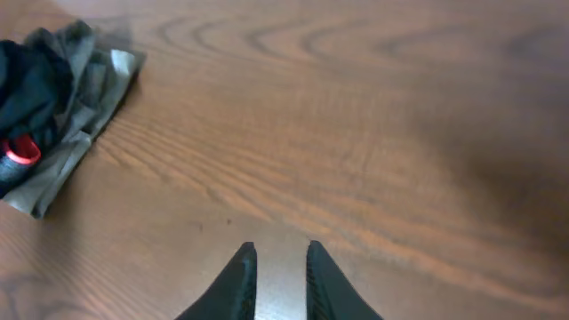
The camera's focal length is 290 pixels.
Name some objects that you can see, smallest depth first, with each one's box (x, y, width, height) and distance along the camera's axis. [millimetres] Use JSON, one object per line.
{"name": "black cloth", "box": [0, 40, 73, 113], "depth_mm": 369}
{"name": "gray cloth", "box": [4, 21, 139, 198], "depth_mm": 488}

